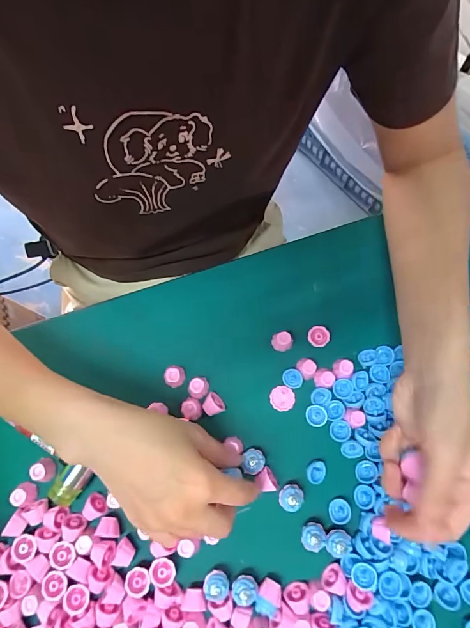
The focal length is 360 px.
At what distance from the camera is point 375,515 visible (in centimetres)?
30.8

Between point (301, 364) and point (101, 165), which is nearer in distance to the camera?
point (101, 165)

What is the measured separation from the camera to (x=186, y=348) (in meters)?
0.376

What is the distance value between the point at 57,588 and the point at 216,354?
0.235 m

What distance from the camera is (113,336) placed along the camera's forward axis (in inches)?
14.55

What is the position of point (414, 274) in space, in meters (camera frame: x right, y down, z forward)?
(0.156, -0.035, 0.311)

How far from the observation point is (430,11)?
0.226m

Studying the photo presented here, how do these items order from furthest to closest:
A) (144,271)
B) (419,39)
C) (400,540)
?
(144,271)
(400,540)
(419,39)

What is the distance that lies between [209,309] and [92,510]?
0.218 metres

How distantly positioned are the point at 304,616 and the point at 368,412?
6.85 inches

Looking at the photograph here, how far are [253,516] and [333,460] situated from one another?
8.8 centimetres

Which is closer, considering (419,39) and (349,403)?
(419,39)

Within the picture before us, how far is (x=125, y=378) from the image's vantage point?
0.348 m

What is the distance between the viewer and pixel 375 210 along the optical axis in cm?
117.6

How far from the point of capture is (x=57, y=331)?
0.352 metres

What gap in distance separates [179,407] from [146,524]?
0.114 metres

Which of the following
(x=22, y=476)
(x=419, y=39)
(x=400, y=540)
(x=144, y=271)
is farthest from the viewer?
(x=144, y=271)

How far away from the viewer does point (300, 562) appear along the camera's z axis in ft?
1.013

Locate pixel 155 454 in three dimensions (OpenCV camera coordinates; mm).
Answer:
(-54, 96, 245)

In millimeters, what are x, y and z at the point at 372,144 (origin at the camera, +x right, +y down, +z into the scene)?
(341, -419, 888)

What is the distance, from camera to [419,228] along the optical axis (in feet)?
1.072

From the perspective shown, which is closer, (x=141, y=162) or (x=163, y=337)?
(x=141, y=162)

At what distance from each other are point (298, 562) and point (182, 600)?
3.99 inches
